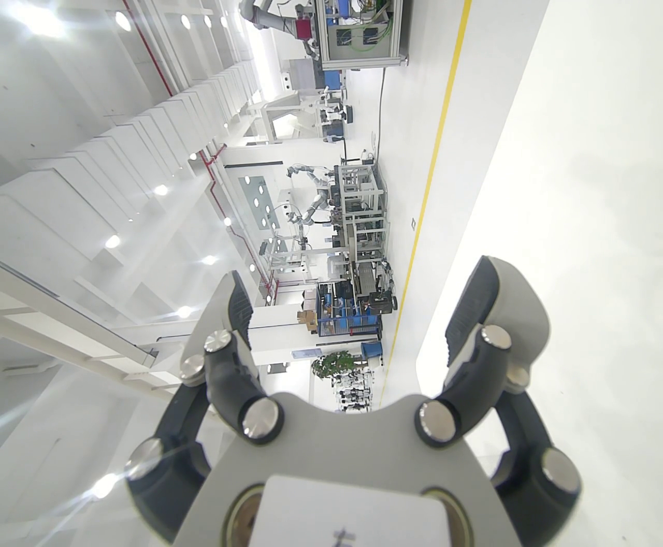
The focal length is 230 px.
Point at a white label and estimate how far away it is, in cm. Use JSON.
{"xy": [300, 512], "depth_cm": 4.6}
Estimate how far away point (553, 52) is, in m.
0.235
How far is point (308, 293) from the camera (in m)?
6.056
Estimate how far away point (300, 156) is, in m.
6.338
